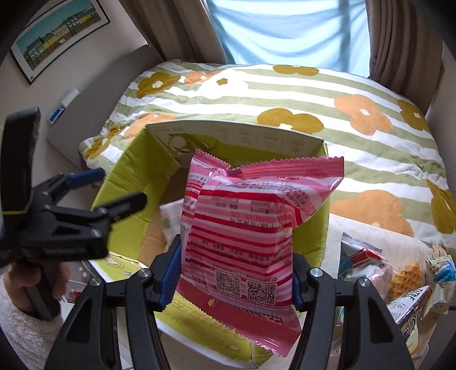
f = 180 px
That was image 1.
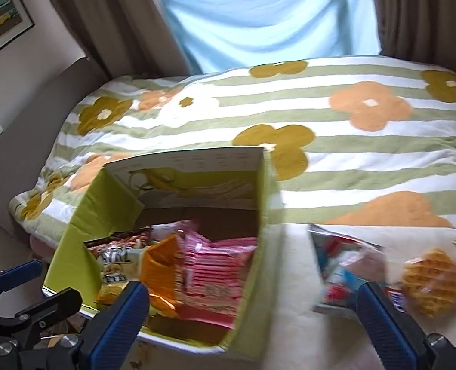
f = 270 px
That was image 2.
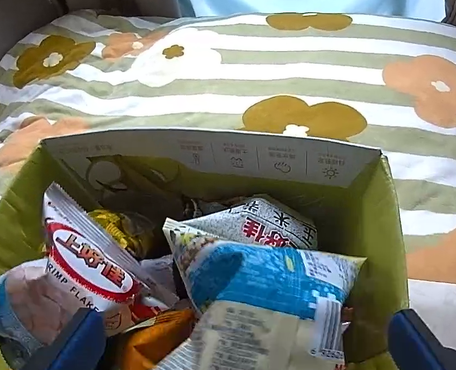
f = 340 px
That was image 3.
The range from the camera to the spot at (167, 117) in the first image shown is 31.3 inches.
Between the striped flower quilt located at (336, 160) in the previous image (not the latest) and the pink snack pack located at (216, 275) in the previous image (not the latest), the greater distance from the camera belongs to the striped flower quilt.
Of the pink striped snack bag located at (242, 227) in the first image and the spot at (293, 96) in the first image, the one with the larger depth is the spot at (293, 96) in the first image.
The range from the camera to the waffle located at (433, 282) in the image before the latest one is 9.3 inches.
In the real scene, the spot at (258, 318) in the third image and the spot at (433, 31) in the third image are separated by 42.7 inches, point to point.
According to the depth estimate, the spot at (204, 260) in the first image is 3.5 inches from the camera.
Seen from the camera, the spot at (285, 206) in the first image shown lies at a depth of 2.8 inches.
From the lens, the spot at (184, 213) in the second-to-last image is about 18.7 inches away.
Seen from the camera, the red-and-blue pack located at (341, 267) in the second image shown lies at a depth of 10.0 inches.
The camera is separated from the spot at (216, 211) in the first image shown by 3.4 inches.
